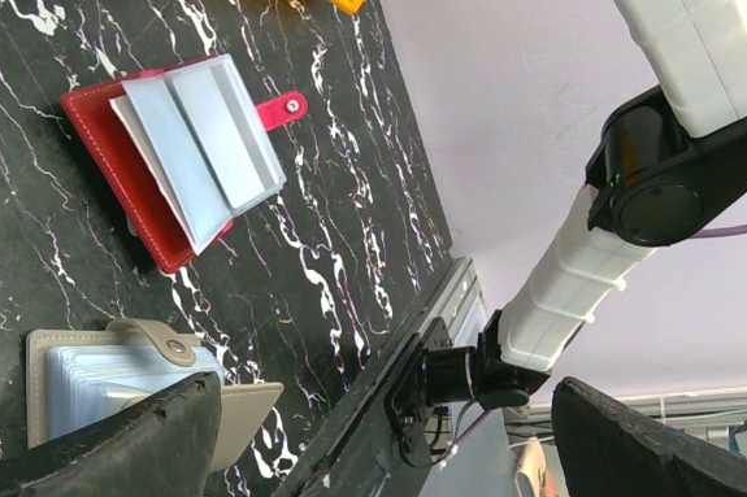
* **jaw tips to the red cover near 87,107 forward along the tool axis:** 183 mm
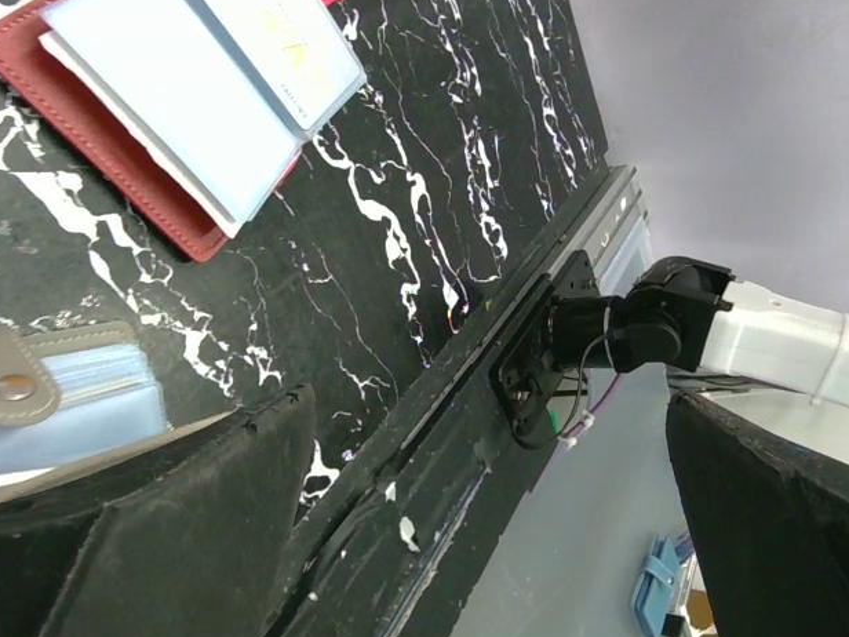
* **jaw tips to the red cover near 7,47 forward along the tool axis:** 122 mm
